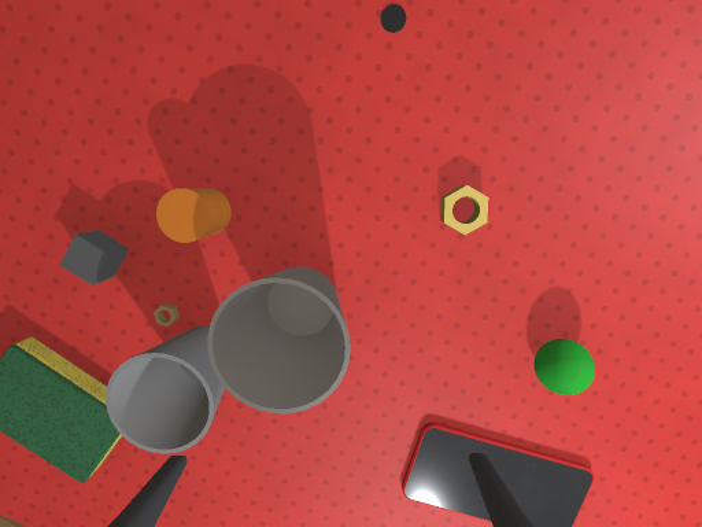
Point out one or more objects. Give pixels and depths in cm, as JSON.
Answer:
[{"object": "ball", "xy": [564, 367], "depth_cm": 31.4}, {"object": "cube", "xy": [93, 257], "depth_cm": 32.0}, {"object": "phone", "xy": [523, 470], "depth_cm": 36.6}, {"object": "cylinder", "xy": [192, 213], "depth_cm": 29.2}, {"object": "cup", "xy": [280, 342], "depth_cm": 33.5}, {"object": "nut", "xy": [477, 212], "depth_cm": 32.2}]

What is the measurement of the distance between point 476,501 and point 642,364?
18.2 cm

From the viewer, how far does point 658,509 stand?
378mm

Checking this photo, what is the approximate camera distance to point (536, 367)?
0.333 metres

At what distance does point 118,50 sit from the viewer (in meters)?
0.319

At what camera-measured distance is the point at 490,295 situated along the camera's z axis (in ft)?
1.136

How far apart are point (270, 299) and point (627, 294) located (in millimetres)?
288

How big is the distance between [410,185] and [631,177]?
6.63 inches

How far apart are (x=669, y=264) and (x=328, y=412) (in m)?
0.303

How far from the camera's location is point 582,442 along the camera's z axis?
0.368 meters

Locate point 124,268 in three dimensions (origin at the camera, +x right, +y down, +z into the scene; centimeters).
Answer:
(-18.6, 0.4, 35.0)

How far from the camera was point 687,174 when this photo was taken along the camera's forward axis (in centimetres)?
32.5

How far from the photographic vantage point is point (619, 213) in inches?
13.05

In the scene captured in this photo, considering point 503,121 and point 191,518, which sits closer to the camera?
point 503,121

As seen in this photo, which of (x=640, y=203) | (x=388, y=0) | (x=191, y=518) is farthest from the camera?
(x=191, y=518)

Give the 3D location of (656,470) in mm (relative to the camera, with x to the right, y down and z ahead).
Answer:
(266, 180, 371)

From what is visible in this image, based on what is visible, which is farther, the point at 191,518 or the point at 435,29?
the point at 191,518

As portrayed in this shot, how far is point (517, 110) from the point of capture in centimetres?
31.9
